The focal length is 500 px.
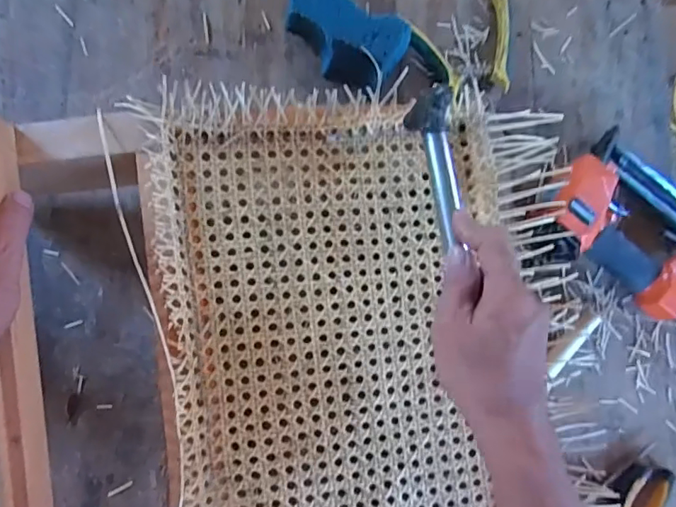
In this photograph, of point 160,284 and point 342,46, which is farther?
point 342,46

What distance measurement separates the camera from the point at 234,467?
1.292 feet

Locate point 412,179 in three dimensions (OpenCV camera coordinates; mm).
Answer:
(65, -64, 469)

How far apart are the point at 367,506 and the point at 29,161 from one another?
41.0cm

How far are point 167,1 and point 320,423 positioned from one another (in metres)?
0.49

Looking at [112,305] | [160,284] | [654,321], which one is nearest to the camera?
[160,284]

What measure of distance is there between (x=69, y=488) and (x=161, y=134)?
0.37 metres

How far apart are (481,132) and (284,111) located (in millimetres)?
178

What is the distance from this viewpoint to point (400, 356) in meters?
0.44

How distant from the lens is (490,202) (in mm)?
464

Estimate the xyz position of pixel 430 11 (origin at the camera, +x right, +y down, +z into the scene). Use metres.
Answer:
(0.102, -0.271, 0.617)

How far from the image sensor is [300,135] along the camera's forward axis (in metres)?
0.45

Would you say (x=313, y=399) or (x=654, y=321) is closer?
(x=313, y=399)

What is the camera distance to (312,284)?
43.4 cm

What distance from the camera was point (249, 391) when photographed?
0.41 meters

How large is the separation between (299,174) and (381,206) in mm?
78

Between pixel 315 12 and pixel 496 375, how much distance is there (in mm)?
414

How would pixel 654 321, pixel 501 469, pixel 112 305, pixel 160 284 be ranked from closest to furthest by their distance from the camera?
1. pixel 501 469
2. pixel 160 284
3. pixel 112 305
4. pixel 654 321

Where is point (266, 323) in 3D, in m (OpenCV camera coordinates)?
(-0.062, 0.061, 0.419)

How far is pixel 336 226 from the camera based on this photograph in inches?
17.53

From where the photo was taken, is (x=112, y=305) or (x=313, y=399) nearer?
(x=313, y=399)

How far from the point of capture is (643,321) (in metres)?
0.61

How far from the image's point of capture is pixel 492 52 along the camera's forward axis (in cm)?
62.3
